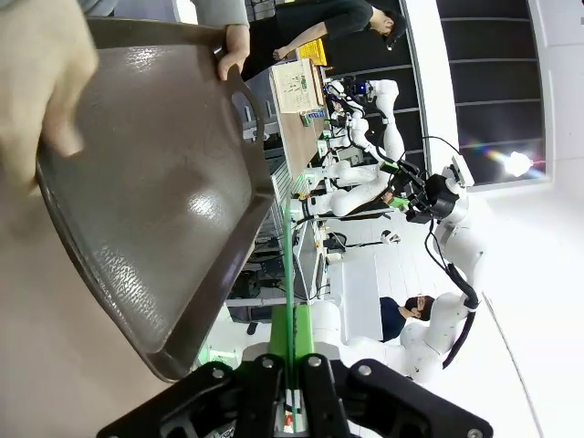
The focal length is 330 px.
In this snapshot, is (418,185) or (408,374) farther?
(408,374)

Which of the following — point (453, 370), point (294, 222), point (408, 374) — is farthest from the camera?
point (453, 370)

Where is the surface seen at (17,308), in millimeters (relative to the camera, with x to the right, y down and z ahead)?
(-321, 101, 276)

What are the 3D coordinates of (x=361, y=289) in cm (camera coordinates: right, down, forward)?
(51.2, 50.2, 237.8)

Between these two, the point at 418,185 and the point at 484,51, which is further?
the point at 484,51

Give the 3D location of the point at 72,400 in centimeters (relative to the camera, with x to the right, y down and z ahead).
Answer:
(-29.3, 23.6, 32.0)

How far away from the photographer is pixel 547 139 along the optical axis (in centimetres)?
471.8

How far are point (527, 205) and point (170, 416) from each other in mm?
6139

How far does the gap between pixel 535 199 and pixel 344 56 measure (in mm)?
4237

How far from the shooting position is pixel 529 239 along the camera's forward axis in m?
4.008

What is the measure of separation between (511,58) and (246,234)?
6.249m

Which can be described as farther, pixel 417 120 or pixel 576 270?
pixel 417 120

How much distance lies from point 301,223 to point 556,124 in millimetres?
5433

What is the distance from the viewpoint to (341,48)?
202.88 inches

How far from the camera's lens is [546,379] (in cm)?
229.5

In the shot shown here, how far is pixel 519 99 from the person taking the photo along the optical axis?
15.165 ft

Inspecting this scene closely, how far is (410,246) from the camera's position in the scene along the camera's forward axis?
4408 mm

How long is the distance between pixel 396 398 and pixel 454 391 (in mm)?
3486

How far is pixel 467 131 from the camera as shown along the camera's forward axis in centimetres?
514.3

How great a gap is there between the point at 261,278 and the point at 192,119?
2.530m

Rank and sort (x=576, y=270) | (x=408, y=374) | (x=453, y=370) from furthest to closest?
(x=576, y=270) > (x=453, y=370) > (x=408, y=374)

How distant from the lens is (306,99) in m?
1.644

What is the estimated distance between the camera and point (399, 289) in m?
3.848
